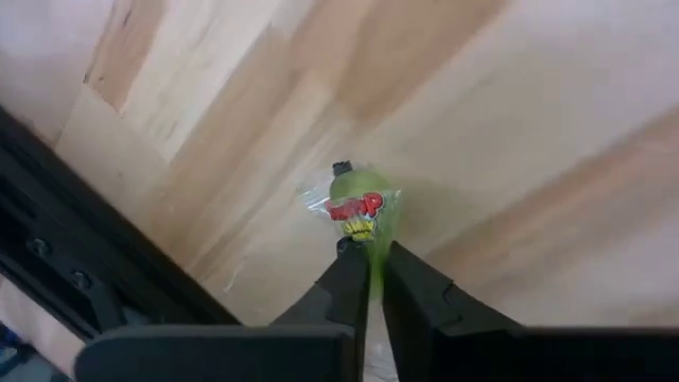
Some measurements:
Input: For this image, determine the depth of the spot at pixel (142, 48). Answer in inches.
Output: 4.5 inches from the camera.
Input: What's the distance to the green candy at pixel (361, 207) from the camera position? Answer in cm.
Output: 10.6 centimetres from the camera.
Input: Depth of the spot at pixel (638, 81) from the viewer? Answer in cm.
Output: Looks like 8.1 centimetres.
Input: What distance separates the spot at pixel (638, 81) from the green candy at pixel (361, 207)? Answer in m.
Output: Around 0.076 metres.
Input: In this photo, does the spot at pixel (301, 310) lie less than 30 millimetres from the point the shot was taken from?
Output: No.
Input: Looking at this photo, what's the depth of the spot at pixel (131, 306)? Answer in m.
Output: It's 0.156 metres away.
